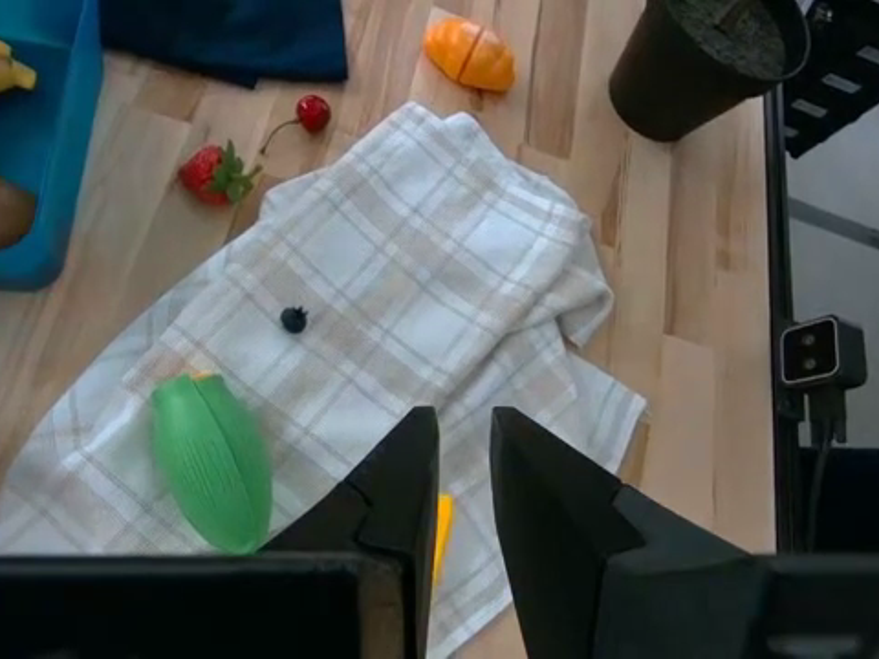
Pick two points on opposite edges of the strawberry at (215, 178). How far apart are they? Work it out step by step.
Actual size ≈ 3.4 cm
Endpoints: (198, 198), (235, 156)
Size in pixels = sqrt((235 - 198)^2 + (198 - 156)^2) = 56 px
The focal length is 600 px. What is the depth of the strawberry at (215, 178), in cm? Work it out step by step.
Distance from the camera = focal length * actual size / size in pixels = 600 * 3.4 / 56 = 36.4 cm
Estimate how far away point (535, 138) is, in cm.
45.4
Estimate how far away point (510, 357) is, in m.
0.38
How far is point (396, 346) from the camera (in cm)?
35.4
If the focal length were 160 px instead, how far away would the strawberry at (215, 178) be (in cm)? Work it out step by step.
Distance from the camera = focal length * actual size / size in pixels = 160 * 3.4 / 56 = 9.7 cm
